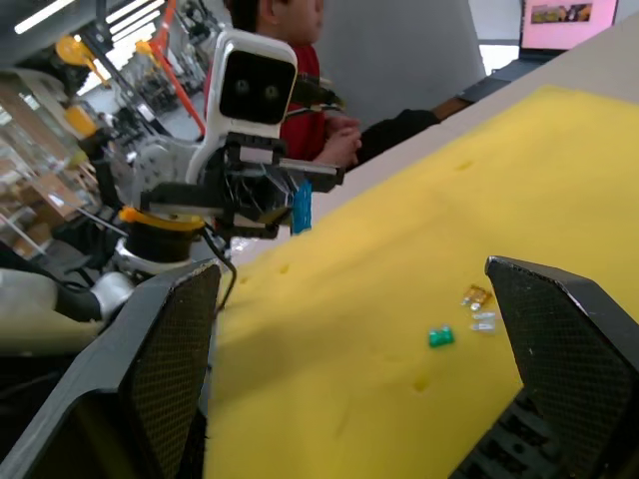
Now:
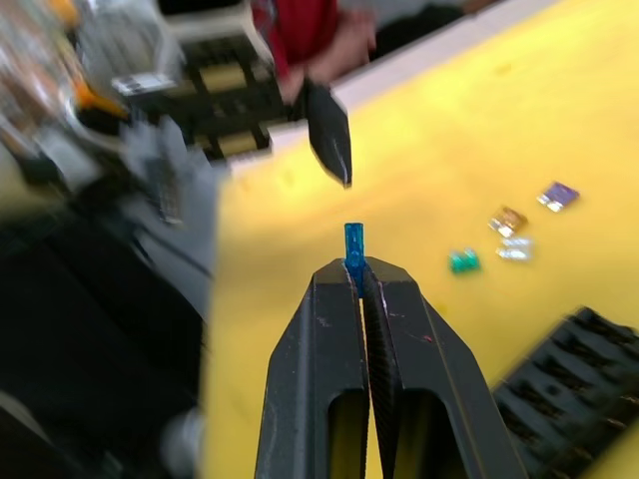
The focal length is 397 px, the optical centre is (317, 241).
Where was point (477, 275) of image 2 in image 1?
[451, 347]
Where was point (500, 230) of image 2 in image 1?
[469, 305]
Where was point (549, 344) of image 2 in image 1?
[511, 404]
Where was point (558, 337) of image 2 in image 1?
[518, 397]
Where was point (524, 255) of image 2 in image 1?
[490, 326]
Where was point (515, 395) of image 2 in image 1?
[485, 454]
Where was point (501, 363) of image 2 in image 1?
[477, 429]
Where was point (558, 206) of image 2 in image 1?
hidden
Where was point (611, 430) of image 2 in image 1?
out of view
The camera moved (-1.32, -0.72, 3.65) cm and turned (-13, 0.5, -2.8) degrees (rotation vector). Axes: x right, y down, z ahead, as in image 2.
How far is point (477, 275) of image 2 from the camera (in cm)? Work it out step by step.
In image 1: (451, 347)
Lens distortion: small
Corrected for the turn = (451, 347) rotated by (13, -0.5, 2.8) degrees = (440, 260)
Parallax in x = 440 - 477 = -37 px
Pixels from centre = 440 - 317 = 123 px
Depth = (focal length * move right - pixels from centre * move ahead) / parallax = (397 * (-1.32) - 123 * 3.65) / (-37) = (-524.04 - 448.95) / (-37) = -972.99 / (-37) = 26.3 cm
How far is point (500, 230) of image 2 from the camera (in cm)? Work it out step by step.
In image 1: (469, 305)
Lens distortion: small
Corrected for the turn = (469, 305) rotated by (13, -0.5, 2.8) degrees = (462, 221)
Parallax in x = 462 - 500 = -38 px
Pixels from centre = 462 - 317 = 145 px
Depth = (focal length * move right - pixels from centre * move ahead) / parallax = (397 * (-1.32) - 145 * 3.65) / (-38) = (-524.04 - 529.25) / (-38) = -1053.29 / (-38) = 27.7 cm
